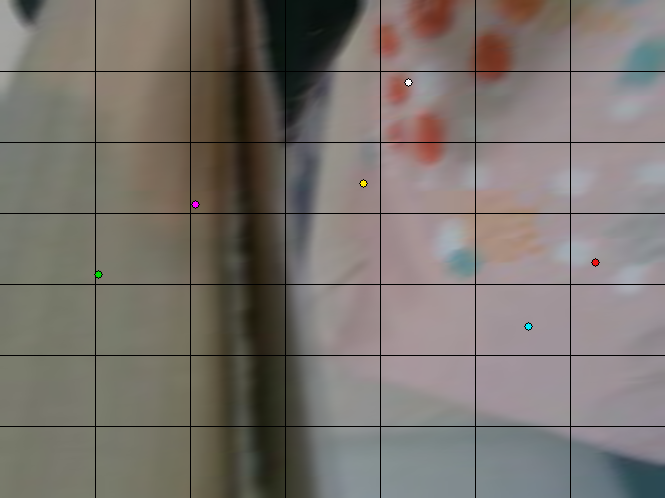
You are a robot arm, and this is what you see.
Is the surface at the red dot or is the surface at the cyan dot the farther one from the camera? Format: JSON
{"result": "surface at the cyan dot"}
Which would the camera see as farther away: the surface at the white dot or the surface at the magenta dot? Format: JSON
{"result": "surface at the white dot"}
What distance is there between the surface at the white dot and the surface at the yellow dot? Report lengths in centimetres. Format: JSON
{"result_cm": 14.6}
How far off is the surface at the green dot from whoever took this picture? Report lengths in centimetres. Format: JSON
{"result_cm": 5.2}
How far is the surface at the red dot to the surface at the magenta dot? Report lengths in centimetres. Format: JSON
{"result_cm": 37.4}
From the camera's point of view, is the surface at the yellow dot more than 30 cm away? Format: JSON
{"result": true}
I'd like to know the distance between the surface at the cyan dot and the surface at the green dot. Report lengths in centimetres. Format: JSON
{"result_cm": 43.5}
